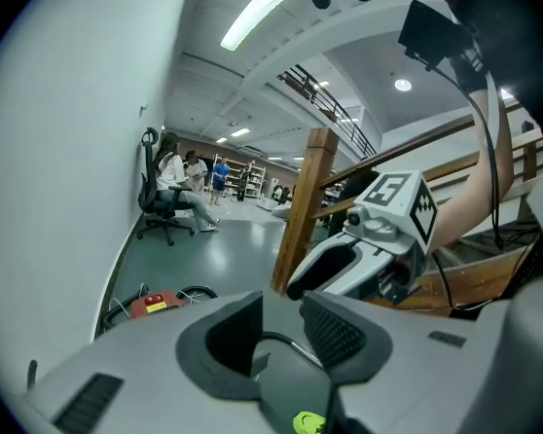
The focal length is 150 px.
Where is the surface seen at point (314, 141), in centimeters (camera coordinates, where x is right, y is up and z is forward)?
(28.4, 51.0, 90.0)

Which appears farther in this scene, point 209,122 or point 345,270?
point 209,122

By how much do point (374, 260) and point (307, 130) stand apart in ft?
13.241

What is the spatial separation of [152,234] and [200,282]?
104.3 cm

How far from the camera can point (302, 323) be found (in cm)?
87.9

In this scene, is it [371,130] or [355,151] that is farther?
[371,130]

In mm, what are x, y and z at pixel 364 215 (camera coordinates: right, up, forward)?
(110, 2, 155)

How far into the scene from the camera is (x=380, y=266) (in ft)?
0.360

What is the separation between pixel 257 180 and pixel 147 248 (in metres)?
5.175

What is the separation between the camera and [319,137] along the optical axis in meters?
0.875

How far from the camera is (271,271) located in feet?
4.908

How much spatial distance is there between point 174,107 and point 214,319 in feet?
16.769

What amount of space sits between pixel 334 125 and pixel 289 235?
3719mm

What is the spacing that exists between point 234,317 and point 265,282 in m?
1.321

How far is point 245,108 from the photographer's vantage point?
3.272 meters

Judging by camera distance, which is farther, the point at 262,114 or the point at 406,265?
the point at 262,114

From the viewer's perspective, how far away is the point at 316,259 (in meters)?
0.175

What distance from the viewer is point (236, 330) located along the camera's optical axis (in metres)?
0.078

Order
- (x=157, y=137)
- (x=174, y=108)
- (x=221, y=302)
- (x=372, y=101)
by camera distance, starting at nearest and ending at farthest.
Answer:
1. (x=221, y=302)
2. (x=157, y=137)
3. (x=174, y=108)
4. (x=372, y=101)

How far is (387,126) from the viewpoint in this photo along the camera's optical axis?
4602mm

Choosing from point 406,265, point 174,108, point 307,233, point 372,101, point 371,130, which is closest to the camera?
point 406,265

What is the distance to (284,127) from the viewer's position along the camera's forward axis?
13.206 feet

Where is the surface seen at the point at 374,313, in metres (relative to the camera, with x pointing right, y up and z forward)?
(0.054, -0.052, 0.058)
